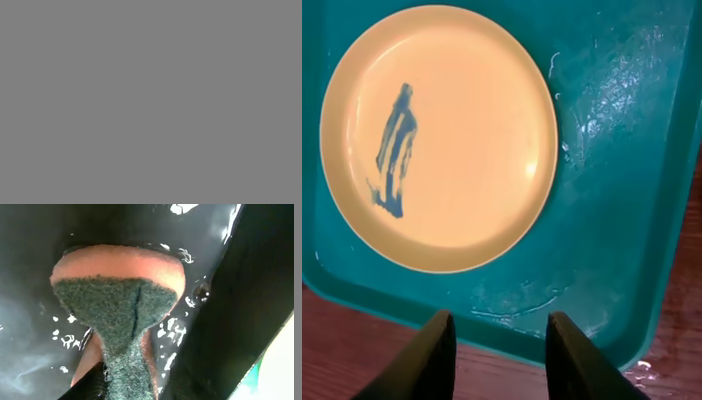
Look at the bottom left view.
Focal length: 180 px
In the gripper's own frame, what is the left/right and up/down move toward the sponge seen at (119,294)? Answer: 0.6 centimetres left; 4.8 centimetres up.
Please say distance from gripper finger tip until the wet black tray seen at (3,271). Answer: 8.1 centimetres.
